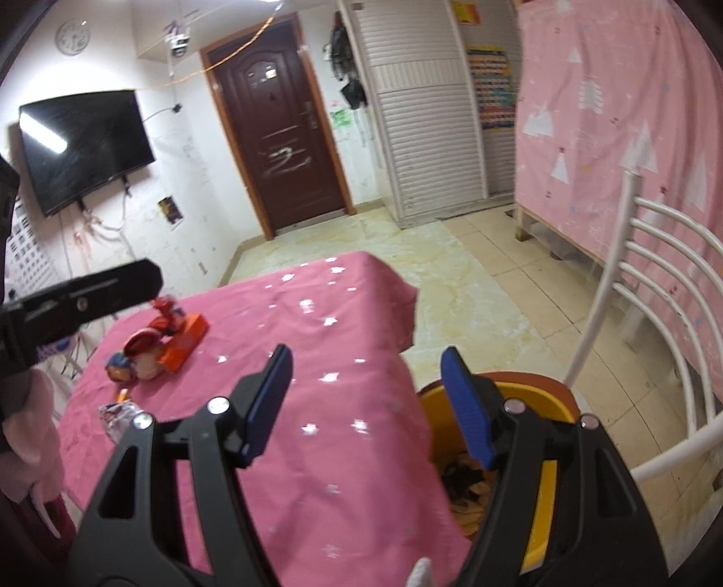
Question: Is pixel (505, 287) further back in the scene than the pink-clothed table located at (316, 361)? Answer in JSON.
Answer: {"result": true}

Question: Is the yellow bin located at (549, 488) further back in the scene than the shuttered wardrobe located at (425, 113)? Answer in JSON.
Answer: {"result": false}

Question: Is the dark door located at (280, 136) further back in the scene than the orange box located at (185, 346)? Answer in JSON.
Answer: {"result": true}

Question: Is pixel (287, 258) further back in the scene than pixel (194, 406)? Answer in JSON.
Answer: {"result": true}

Question: Is pixel (275, 494) further back in the scene than pixel (473, 465)? Answer in JSON.
Answer: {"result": false}

Question: Is pixel (160, 393) further back in the scene than pixel (523, 485)? Answer in JSON.
Answer: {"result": true}

